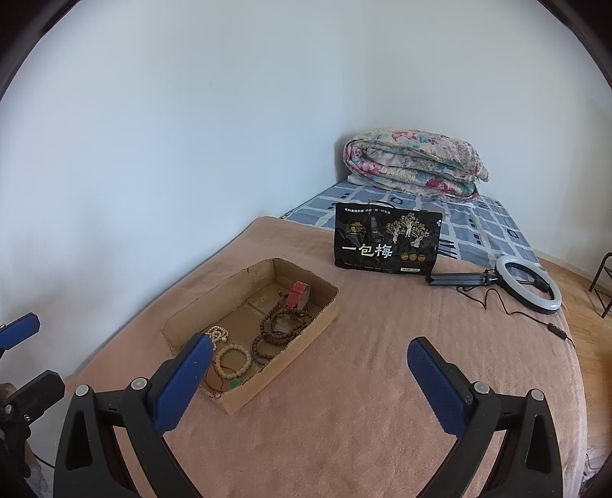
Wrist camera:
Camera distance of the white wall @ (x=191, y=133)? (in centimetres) About 42.7cm.
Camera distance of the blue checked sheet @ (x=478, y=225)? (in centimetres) About 78.5cm.
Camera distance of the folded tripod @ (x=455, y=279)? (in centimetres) About 45.7cm.
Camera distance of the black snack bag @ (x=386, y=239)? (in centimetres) About 49.1cm.
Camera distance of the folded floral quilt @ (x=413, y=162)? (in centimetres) About 98.7cm.
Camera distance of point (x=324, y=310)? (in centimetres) About 34.4cm.
